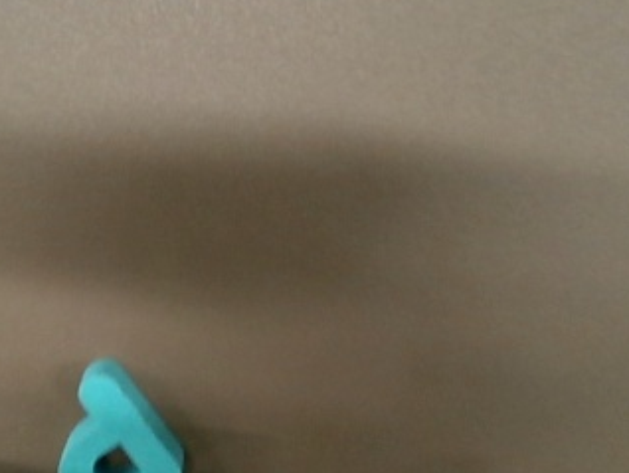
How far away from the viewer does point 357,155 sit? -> Close to 15.9 cm.
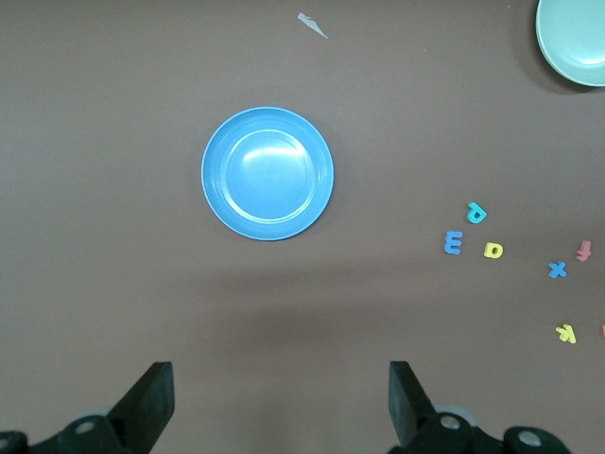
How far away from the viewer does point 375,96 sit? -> Close to 55.7 cm.
